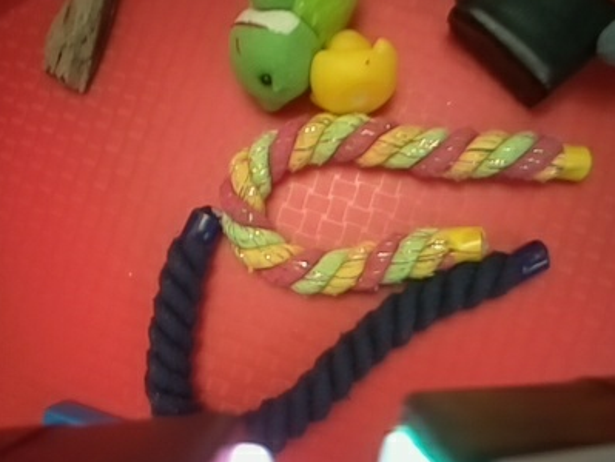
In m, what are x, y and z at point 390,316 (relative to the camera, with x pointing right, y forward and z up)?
(0.030, 0.182, -0.031)

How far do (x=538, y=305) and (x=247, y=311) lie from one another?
4.46 inches

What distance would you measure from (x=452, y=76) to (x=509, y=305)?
0.09m

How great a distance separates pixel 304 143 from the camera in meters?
0.19

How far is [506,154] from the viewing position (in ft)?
0.59

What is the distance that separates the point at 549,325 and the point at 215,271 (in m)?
0.13

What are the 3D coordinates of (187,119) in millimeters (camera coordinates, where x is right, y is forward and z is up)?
(-49, 213, 45)

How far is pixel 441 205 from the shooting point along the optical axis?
0.20 metres

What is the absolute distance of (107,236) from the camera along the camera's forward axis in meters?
0.21

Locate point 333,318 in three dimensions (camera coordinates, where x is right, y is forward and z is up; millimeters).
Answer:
(10, 197, -34)

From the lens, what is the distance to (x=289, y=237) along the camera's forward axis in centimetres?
20.3

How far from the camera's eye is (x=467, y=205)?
0.19 m

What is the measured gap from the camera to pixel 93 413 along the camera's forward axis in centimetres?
20.5

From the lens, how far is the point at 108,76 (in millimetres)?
219

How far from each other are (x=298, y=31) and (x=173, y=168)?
75mm

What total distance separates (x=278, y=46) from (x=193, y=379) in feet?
0.42

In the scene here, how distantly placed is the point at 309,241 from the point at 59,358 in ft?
0.38

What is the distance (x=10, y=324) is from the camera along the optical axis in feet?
0.71
